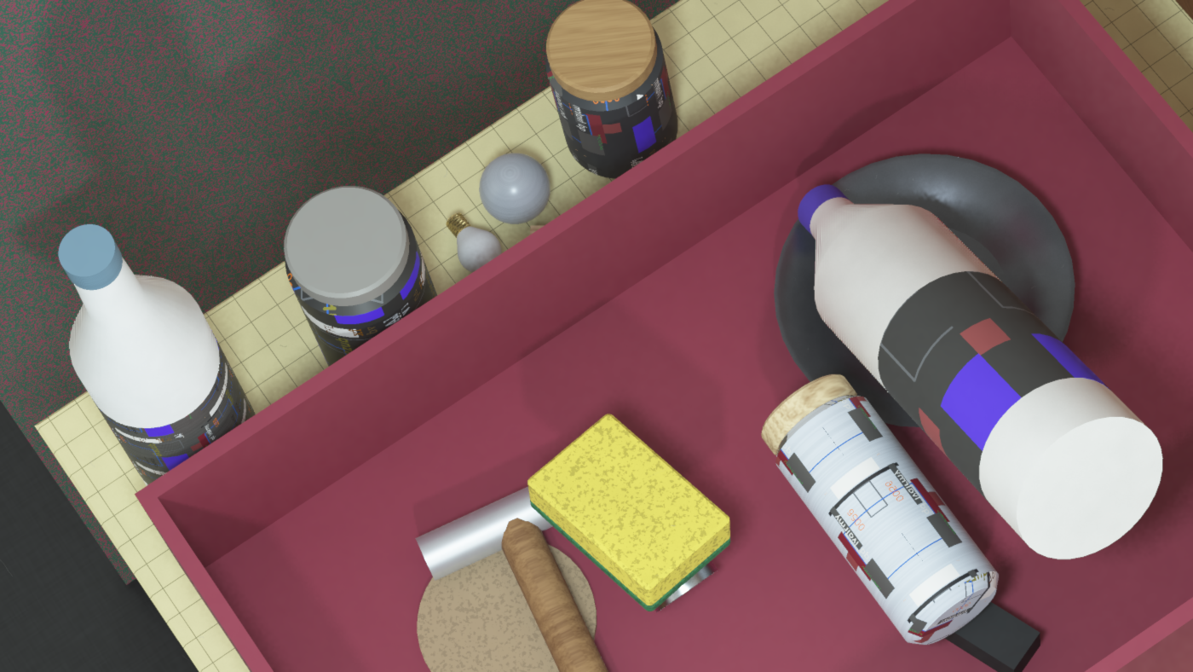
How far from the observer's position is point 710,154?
216.7cm

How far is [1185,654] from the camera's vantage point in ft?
6.717

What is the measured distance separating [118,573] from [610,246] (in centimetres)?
96.1

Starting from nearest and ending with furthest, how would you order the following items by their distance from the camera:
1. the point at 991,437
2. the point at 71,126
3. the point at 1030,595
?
the point at 991,437
the point at 1030,595
the point at 71,126

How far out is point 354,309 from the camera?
2117 millimetres

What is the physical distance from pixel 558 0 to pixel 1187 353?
68.2cm

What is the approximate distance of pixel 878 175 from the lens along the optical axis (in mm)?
2232

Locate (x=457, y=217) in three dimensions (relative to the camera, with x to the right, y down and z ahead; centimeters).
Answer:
(-8.3, -7.1, 226.0)

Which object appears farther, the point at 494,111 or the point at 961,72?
the point at 494,111

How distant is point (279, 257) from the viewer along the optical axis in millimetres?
2753

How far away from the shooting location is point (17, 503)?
3.064 m

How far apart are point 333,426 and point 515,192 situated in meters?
0.189

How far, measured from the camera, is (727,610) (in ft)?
7.073

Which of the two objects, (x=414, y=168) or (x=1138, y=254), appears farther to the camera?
(x=414, y=168)

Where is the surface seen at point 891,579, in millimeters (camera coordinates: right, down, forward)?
(162, 133, 2069)

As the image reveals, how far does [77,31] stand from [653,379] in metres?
0.446

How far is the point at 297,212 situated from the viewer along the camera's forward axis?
2.126 meters

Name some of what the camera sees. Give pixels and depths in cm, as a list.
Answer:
- ball (515, 188): 223.8 cm
- block (998, 640): 210.6 cm
